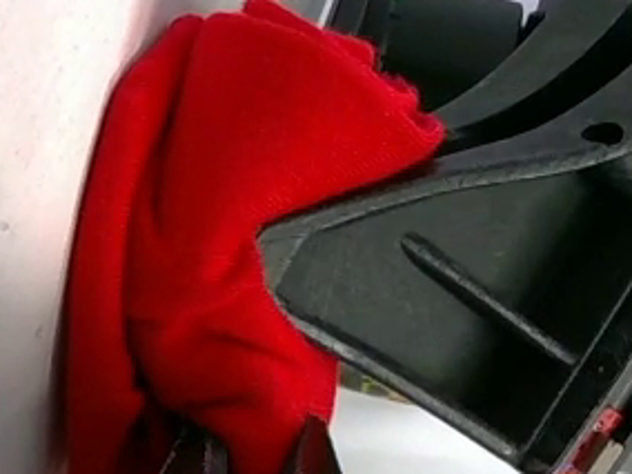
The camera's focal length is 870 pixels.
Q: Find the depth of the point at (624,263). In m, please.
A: Depth: 0.165 meters.
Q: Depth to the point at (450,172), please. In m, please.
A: The camera is 0.147 meters from the point at (450,172).
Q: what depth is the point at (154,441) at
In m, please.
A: I'd say 0.131 meters.
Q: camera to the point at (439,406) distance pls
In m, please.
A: Depth: 0.161 meters.
